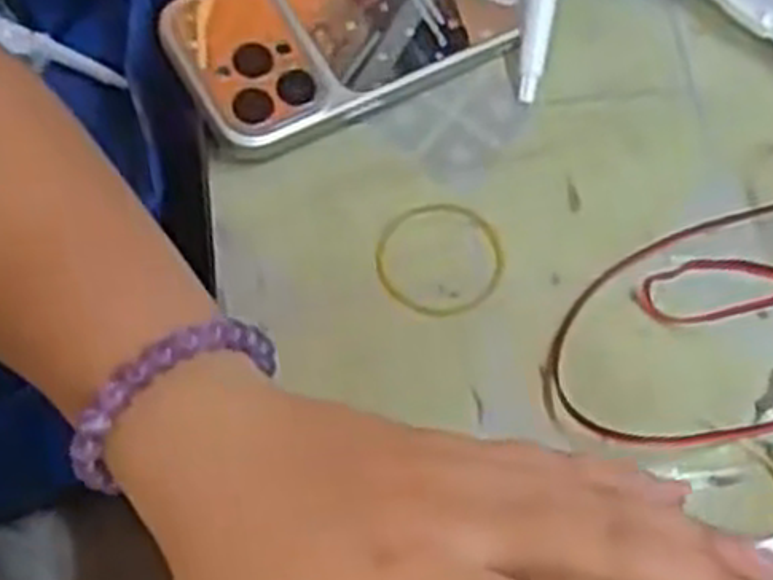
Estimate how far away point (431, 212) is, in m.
0.436
